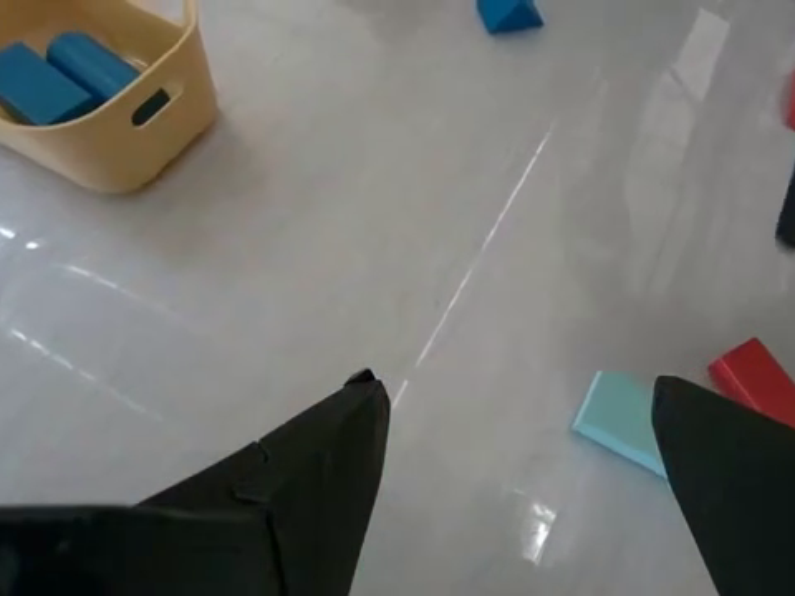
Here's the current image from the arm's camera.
Were the blue block at (x=42, y=98) and the red block at (x=747, y=374) swapped, would the camera then see the red block at (x=747, y=374) to the right or left of the blue block at (x=42, y=98)?
[A] right
[B] left
[B]
If something were placed exactly halfway between the blue block at (x=42, y=98) and the red block at (x=747, y=374), would it appear to the right of the blue block at (x=42, y=98)?
[A] yes
[B] no
[A]
If the photo is cropped starting at the upper edge, would the blue block at (x=42, y=98) be removed before the red block at (x=747, y=374)?
[A] no
[B] yes
[B]
